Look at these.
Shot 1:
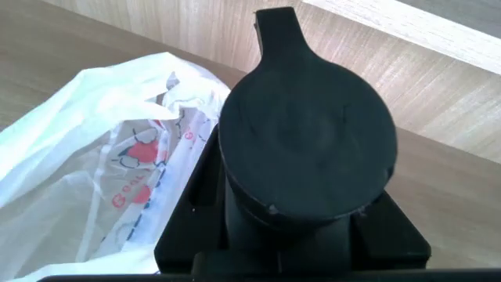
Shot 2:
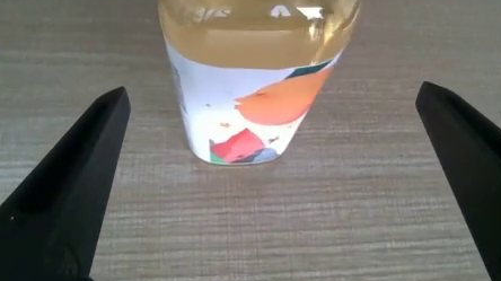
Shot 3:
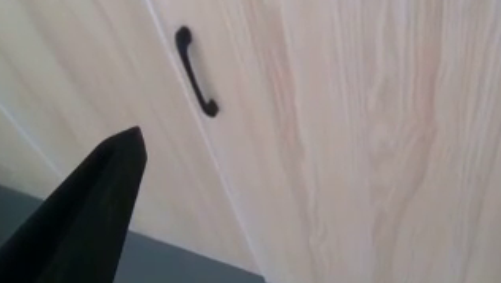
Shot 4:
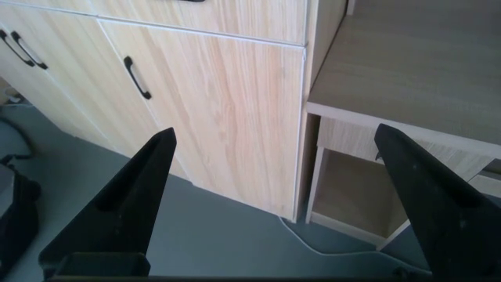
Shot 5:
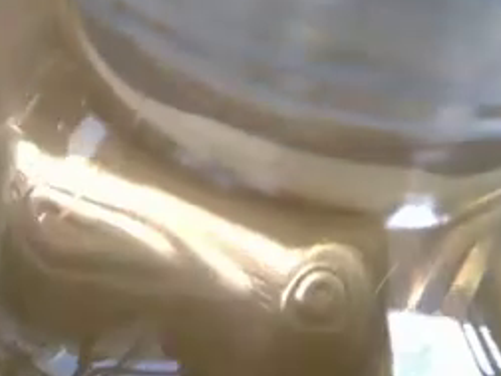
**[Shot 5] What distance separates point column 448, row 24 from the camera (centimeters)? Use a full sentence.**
In camera coordinates, point column 448, row 24 has a depth of 27.3 cm.

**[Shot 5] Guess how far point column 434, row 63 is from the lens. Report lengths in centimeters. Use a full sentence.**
The depth of point column 434, row 63 is 26.1 cm.

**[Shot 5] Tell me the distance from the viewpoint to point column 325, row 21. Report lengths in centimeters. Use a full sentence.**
In camera coordinates, point column 325, row 21 has a depth of 26.4 cm.

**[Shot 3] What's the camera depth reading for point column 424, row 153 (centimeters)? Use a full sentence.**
The depth of point column 424, row 153 is 52.2 cm.

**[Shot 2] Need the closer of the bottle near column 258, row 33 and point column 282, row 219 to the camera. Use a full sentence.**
Of the two, the bottle near column 258, row 33 and point column 282, row 219, the one nearest the camera is the bottle near column 258, row 33.

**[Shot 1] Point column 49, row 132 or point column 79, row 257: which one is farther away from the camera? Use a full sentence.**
Depth comparison of point column 49, row 132 and point column 79, row 257: the farther is point column 79, row 257.

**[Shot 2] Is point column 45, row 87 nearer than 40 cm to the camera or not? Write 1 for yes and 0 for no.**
1

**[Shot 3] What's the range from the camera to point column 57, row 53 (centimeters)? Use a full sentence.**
The distance between the camera and point column 57, row 53 comes out to 67.3 cm.

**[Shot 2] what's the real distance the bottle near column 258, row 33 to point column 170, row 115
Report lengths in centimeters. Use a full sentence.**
The segment joining the bottle near column 258, row 33 and point column 170, row 115 has a length of 14.0 cm.

